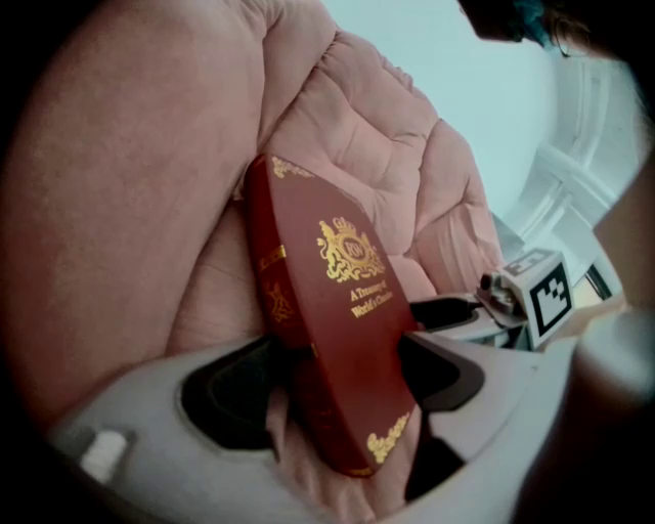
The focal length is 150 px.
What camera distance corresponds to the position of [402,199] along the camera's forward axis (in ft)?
1.042

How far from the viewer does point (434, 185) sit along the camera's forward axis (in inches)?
12.66

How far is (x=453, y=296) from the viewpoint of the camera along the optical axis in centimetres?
17.8

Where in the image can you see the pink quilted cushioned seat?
[122,205]

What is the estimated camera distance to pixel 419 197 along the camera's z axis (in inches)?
13.39

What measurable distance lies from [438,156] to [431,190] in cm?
11.6

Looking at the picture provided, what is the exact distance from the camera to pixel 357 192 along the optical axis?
0.920 ft

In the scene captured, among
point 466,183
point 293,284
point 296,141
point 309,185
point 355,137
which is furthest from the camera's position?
point 466,183

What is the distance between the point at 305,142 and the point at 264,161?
11.8cm

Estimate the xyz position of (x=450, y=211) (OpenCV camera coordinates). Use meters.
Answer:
(0.286, -0.122, 0.311)

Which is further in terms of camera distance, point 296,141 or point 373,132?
point 373,132

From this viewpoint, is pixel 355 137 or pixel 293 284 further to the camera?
pixel 355 137

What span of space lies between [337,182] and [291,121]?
12.3cm

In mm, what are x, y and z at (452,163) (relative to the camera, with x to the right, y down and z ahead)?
(316, -260, 303)

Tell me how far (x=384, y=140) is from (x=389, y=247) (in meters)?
0.249

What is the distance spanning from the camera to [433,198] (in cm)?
32.3

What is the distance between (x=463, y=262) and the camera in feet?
0.798

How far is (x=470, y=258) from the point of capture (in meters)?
0.238
